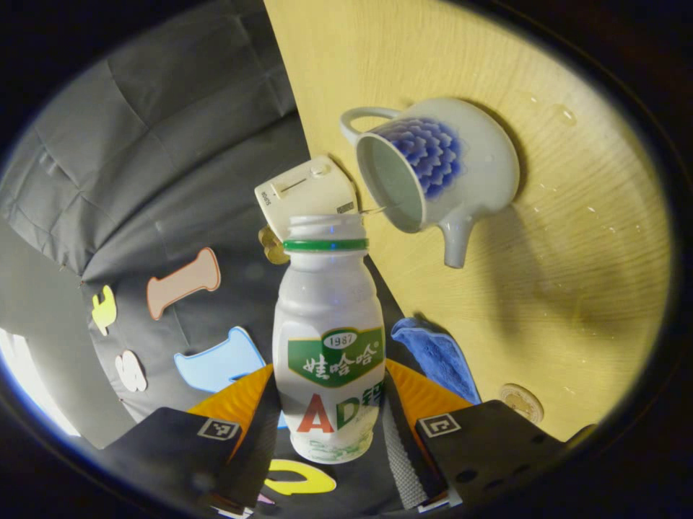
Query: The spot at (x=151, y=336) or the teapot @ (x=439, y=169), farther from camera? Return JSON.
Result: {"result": "spot at (x=151, y=336)"}
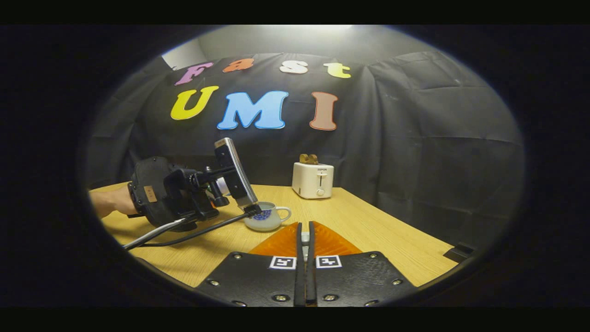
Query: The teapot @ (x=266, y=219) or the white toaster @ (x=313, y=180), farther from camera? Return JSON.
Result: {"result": "white toaster"}
